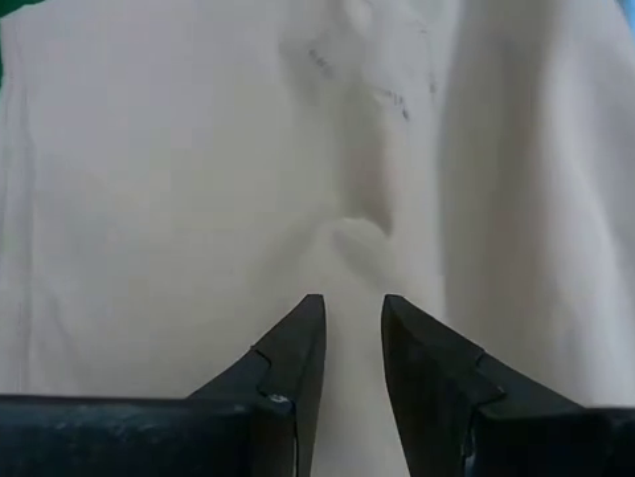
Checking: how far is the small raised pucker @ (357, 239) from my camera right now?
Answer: roughly 172 mm
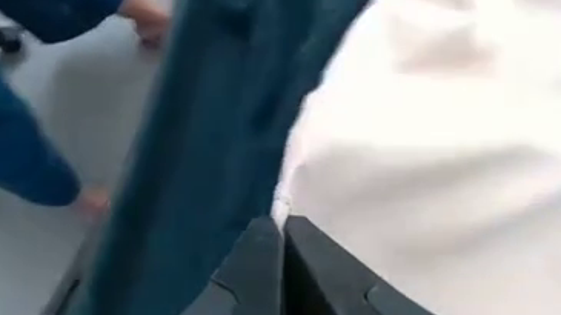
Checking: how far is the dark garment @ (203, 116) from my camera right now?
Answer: roughly 237 mm
